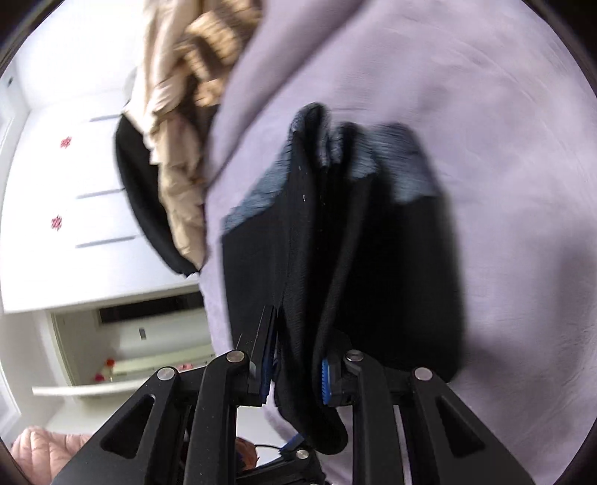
range to the spot at pixel 410,162 (inches) ... 4
viewer distance to the spot at pixel 184,208 (inches) ... 20
lens-to-spot at pixel 421,347 distance (inches) ... 4
the spot at pixel 368,256 camera depth (inches) ... 5
sensor-to-spot at pixel 283,80 distance (inches) ... 8
the spot at pixel 140,98 camera range (inches) ... 12
